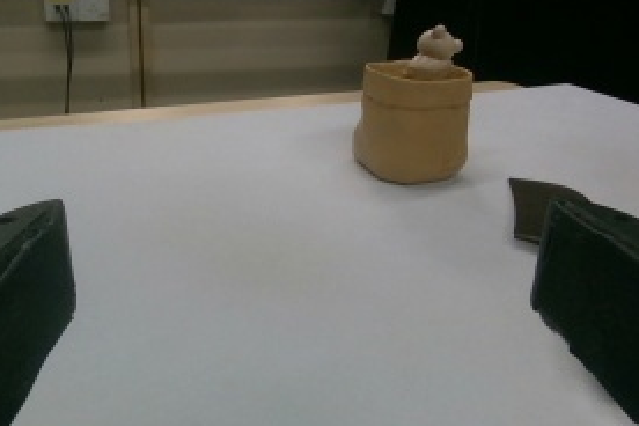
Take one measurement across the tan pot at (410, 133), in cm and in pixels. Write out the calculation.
Real size ≈ 7.4 cm
Edge pixels: (363, 118), (467, 126)
Size in pixels = √((467 − 363)² + (126 − 118)²) = 104 px
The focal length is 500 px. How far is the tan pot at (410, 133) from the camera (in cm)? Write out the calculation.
Depth = focal length × real size ÷ size in pixels = 500 × 7.4 ÷ 104 = 35.6 cm
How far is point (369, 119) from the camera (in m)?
0.364
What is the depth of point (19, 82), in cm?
136.4
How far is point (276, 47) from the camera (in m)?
1.681
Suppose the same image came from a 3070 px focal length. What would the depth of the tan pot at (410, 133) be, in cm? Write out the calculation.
Depth = focal length × real size ÷ size in pixels = 3070 × 7.4 ÷ 104 = 218.4 cm
